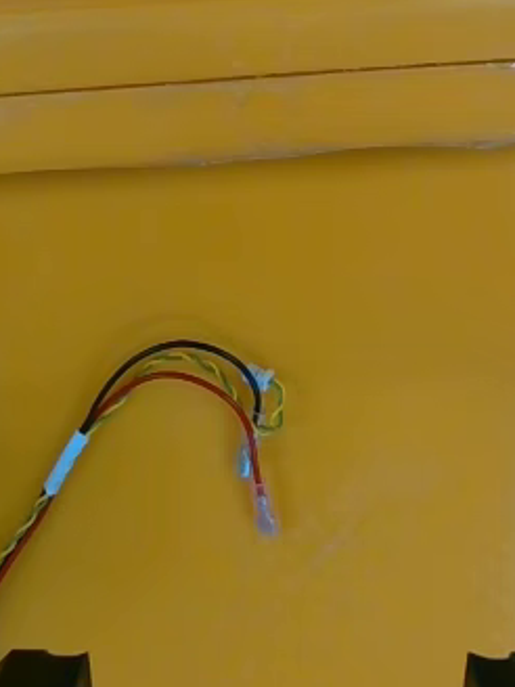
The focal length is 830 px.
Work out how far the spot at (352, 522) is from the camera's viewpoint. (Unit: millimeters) 273 millimeters
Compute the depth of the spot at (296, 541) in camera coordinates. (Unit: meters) 0.276 meters
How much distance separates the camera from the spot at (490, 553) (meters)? 0.278 meters
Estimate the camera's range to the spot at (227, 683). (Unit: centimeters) 29.8 centimeters
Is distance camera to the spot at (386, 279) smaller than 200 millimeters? No
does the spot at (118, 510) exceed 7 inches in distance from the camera Yes
